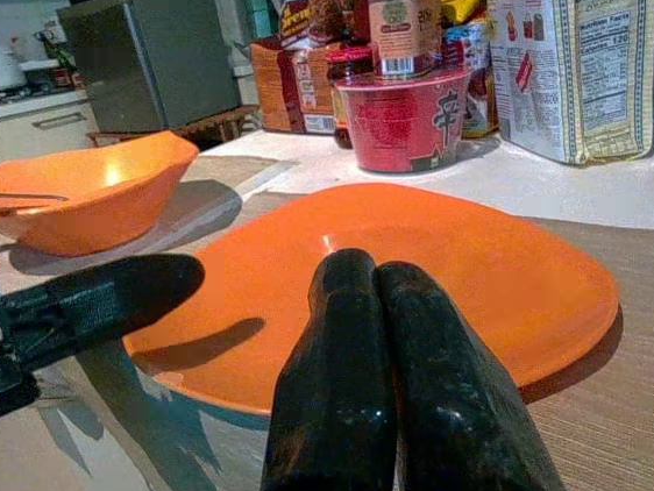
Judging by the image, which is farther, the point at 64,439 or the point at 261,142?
the point at 261,142

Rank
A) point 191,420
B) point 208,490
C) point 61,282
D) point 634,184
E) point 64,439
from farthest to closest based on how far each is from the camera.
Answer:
point 64,439
point 634,184
point 208,490
point 191,420
point 61,282

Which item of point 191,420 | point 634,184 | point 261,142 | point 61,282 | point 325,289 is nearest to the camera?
point 325,289

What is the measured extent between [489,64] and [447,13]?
0.068m

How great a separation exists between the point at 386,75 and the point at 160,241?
0.254 meters

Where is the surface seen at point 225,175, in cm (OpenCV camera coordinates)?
(-11.0, -7.6, 51.1)

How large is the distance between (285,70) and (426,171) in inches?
11.26

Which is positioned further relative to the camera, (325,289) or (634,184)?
(634,184)

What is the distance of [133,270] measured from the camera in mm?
183

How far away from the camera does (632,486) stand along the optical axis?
137 mm

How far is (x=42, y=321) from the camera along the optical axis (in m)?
0.163

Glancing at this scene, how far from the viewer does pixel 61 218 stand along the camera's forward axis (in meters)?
0.306

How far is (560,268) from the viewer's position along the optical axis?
22.8 centimetres

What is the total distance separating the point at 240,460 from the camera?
0.204m

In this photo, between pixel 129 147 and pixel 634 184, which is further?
pixel 129 147

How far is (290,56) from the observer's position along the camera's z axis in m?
0.605

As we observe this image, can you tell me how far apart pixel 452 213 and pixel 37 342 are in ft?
0.785

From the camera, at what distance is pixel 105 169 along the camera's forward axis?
1.452 feet

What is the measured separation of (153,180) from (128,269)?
159 millimetres

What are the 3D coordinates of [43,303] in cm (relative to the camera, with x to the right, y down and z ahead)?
(-9.8, 2.0, 16.4)

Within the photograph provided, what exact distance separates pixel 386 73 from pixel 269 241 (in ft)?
0.726

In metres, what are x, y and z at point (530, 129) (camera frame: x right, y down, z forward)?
(0.189, -0.108, 0.431)

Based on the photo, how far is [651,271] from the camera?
233 mm
